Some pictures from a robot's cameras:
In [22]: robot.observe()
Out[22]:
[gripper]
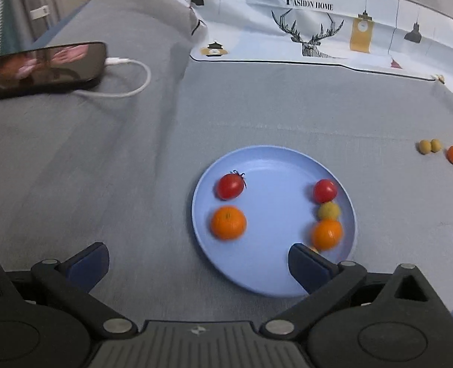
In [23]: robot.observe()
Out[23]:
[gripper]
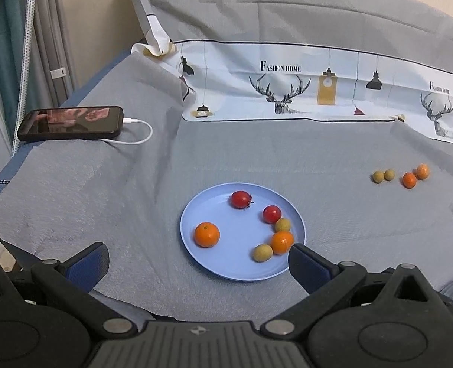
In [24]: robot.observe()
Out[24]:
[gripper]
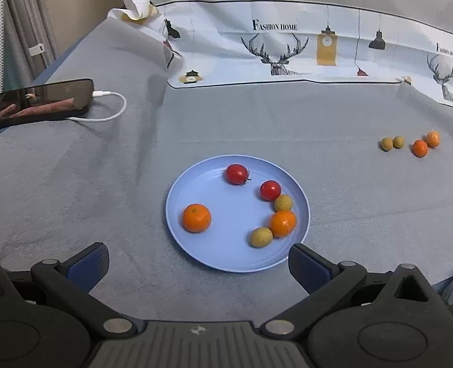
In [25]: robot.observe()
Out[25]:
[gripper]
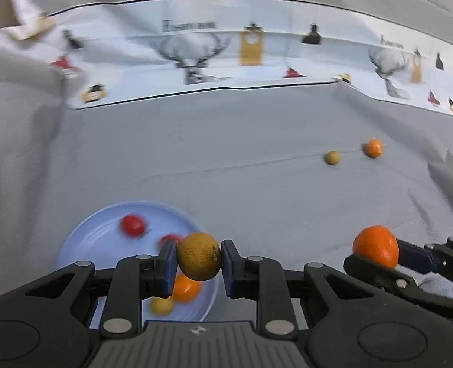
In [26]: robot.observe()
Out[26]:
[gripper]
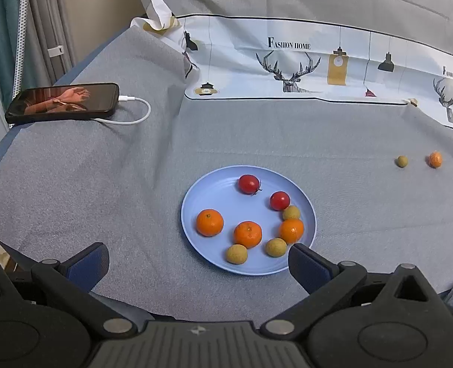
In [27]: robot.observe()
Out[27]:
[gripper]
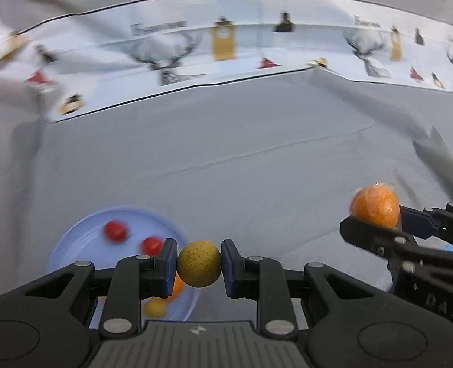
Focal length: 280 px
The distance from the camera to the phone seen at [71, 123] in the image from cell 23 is 36 cm.
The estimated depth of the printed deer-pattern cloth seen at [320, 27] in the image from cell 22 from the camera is 59 cm.
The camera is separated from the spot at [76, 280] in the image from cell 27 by 8 cm.
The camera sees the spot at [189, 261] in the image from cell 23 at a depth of 39 cm.
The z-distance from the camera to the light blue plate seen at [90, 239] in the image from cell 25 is 33 cm.
